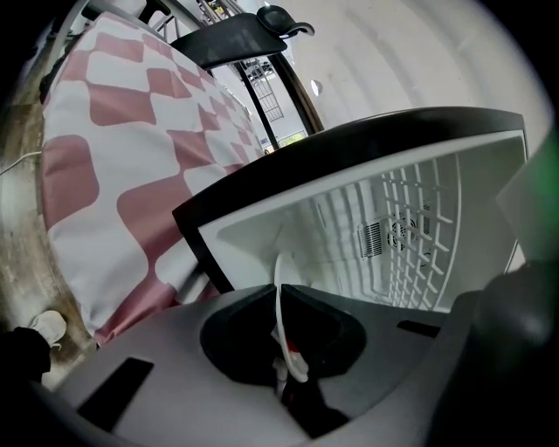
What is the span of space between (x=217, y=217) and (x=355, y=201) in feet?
0.859

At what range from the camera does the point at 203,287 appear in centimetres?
11.6

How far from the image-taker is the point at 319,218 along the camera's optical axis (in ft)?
0.908

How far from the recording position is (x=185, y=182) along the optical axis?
0.134m

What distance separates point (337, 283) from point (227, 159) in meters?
0.403

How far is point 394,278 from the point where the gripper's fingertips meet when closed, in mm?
291

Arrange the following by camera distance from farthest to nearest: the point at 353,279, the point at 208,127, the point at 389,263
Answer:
the point at 353,279
the point at 389,263
the point at 208,127

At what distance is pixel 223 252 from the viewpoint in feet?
0.314

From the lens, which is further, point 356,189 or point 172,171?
point 356,189

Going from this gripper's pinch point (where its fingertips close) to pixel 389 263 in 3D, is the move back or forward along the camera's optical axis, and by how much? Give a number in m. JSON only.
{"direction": "forward", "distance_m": 0.129}

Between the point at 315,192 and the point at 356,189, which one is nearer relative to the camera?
the point at 315,192

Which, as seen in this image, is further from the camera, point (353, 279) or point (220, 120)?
point (353, 279)

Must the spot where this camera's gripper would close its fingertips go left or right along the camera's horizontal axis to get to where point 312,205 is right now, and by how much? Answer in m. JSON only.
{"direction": "right", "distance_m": 0.061}

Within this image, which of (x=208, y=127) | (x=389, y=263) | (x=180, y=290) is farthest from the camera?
(x=389, y=263)

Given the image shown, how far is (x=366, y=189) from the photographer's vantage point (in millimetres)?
234

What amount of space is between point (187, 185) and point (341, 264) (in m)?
0.349

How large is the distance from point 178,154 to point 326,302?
0.211 metres

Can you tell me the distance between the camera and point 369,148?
2.04 inches

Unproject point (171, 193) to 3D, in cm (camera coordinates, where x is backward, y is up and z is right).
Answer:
(-11.4, 3.0, -11.2)

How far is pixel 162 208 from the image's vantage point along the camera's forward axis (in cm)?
10.0

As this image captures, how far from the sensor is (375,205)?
242mm

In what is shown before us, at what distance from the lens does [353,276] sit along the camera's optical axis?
1.014 ft

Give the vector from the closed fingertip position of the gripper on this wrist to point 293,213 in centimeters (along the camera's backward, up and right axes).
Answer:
(-17.5, 7.3, 2.2)

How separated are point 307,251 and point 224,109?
17.40 inches

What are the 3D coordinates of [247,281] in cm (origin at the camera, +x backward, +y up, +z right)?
(-11.9, -5.8, -3.0)

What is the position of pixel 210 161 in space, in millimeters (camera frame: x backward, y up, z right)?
(-187, 99, -111)
